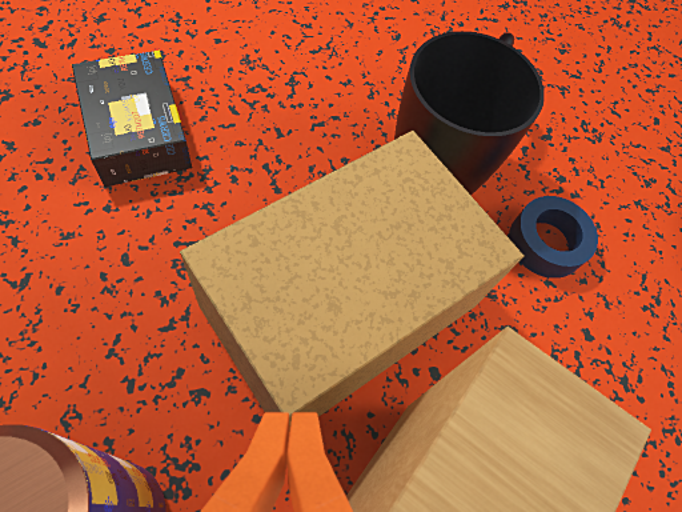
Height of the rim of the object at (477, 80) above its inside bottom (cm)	8.3 cm
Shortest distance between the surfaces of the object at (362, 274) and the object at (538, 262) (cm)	4.9 cm
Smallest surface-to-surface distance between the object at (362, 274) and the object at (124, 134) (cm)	9.0 cm
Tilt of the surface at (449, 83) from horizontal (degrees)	85°
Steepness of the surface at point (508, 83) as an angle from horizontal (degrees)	88°
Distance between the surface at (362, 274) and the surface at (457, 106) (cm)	18.0 cm
